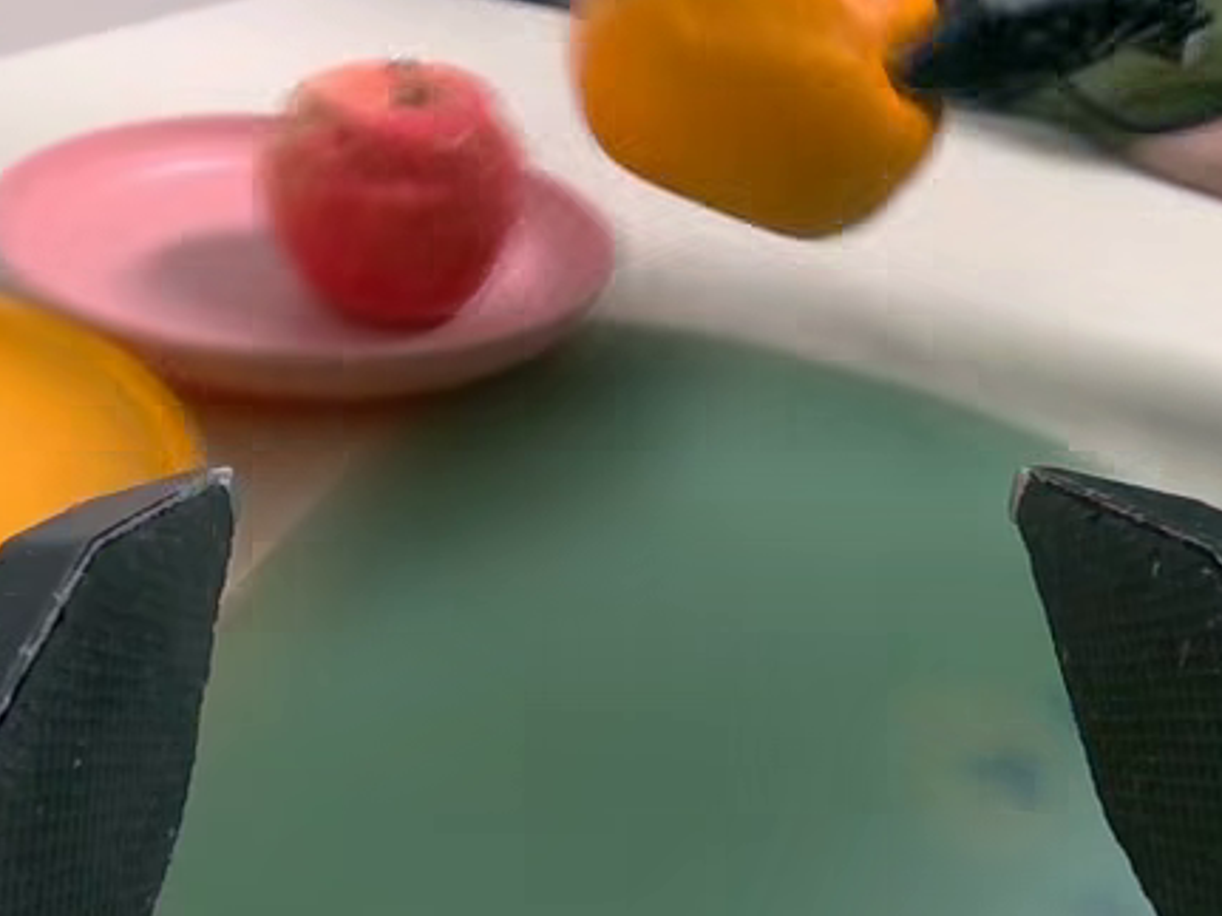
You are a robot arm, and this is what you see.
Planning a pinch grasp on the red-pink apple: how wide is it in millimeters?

~72 millimeters

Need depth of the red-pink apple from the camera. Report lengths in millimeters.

~305 millimeters

